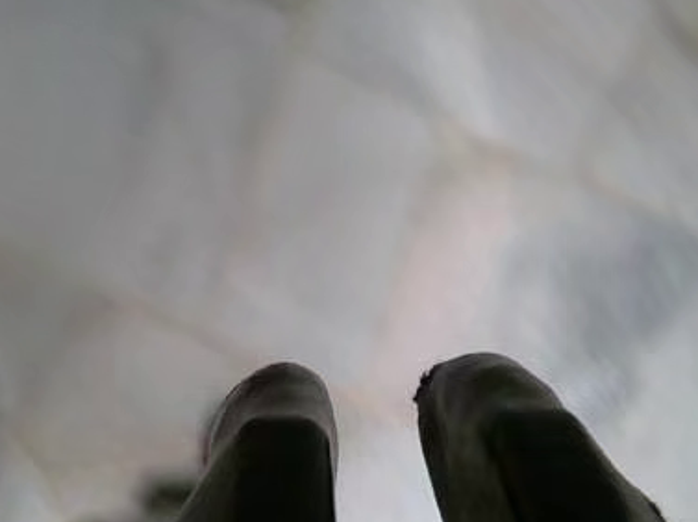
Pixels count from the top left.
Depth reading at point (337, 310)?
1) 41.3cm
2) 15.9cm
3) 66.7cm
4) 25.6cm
3)
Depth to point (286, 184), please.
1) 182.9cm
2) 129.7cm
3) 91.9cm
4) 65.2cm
4)
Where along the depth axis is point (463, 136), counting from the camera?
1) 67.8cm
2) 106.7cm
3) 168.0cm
1)
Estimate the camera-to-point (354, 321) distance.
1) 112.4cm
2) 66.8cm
2)
